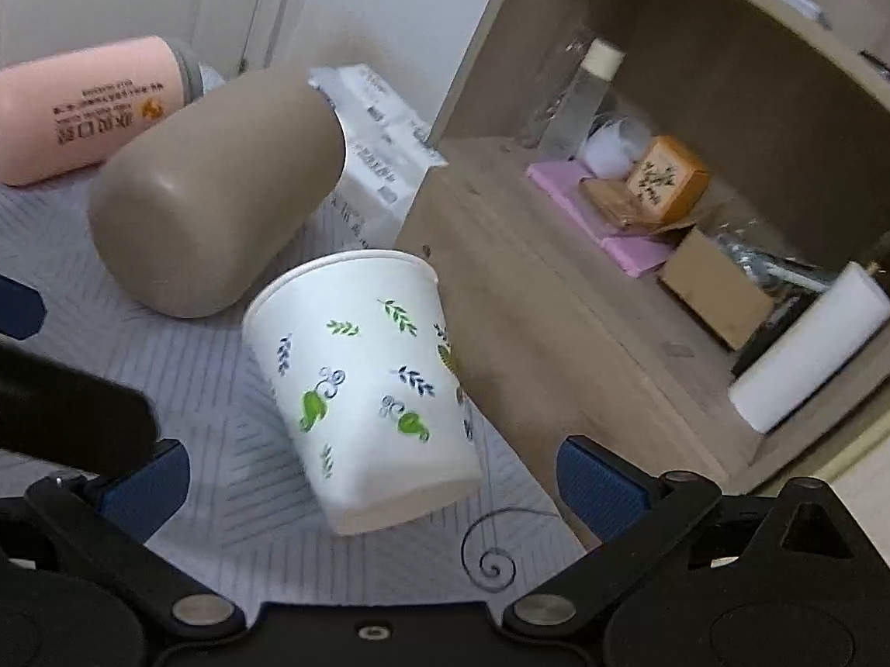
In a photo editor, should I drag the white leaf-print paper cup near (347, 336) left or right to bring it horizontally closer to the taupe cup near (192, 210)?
left

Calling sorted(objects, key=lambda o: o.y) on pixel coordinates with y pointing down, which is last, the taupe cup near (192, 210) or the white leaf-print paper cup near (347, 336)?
the white leaf-print paper cup

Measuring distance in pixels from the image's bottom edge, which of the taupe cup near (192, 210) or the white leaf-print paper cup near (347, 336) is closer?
the white leaf-print paper cup

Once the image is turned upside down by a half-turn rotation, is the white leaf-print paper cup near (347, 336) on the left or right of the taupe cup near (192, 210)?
left

